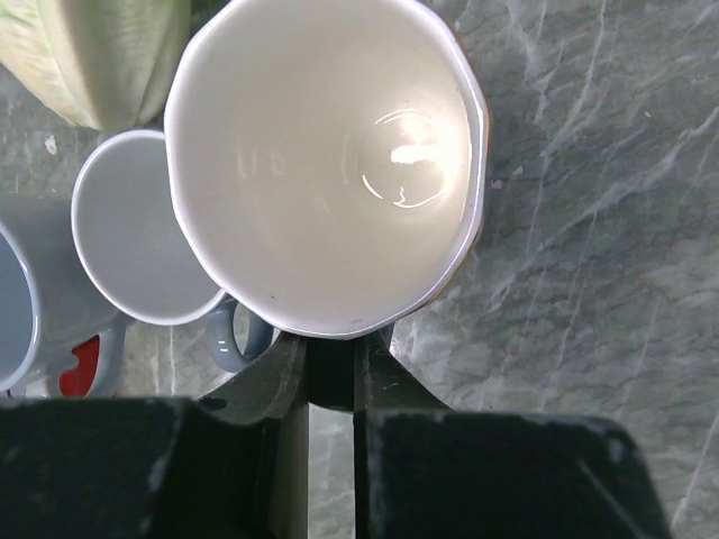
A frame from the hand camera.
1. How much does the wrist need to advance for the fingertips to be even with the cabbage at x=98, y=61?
Approx. 0.091 meters.
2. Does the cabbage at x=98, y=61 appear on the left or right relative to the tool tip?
It's left for the cabbage at x=98, y=61.
